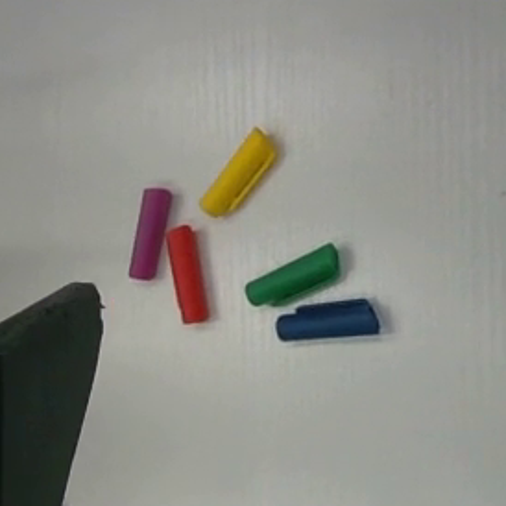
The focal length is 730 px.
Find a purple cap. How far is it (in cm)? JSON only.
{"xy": [156, 198], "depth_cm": 32.2}
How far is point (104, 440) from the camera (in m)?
0.329
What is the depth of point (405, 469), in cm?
27.3
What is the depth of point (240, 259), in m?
0.309
